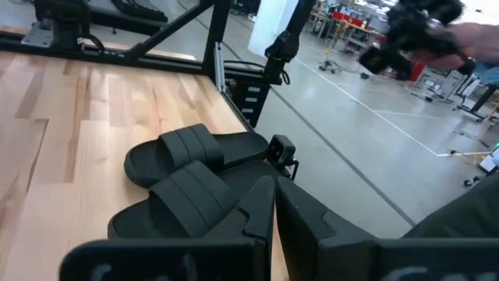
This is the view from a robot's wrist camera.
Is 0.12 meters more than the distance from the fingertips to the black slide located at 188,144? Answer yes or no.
No

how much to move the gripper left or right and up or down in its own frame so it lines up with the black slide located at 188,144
Left 0.098 meters / down 0.065 meters

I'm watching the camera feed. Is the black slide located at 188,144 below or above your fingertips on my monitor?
Above

